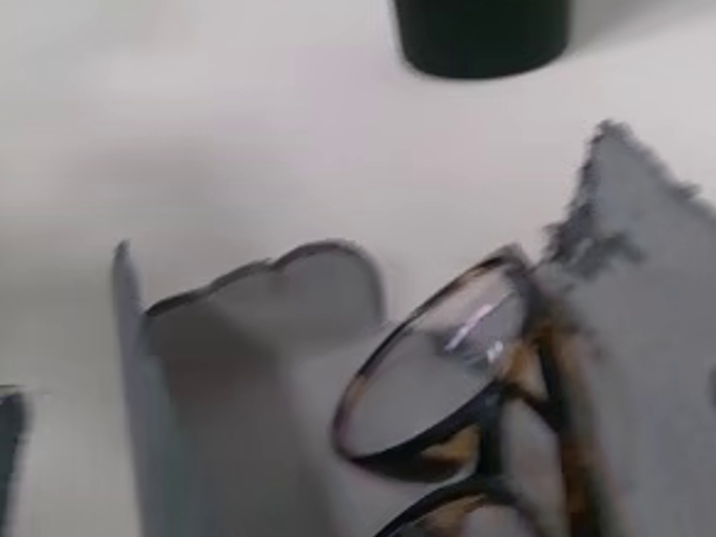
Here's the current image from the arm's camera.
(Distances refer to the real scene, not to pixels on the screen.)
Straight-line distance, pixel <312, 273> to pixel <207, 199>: 97 mm.
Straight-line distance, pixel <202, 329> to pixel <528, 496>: 74 mm.
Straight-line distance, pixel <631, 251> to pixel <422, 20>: 159 mm.
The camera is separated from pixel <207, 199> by 294 mm.
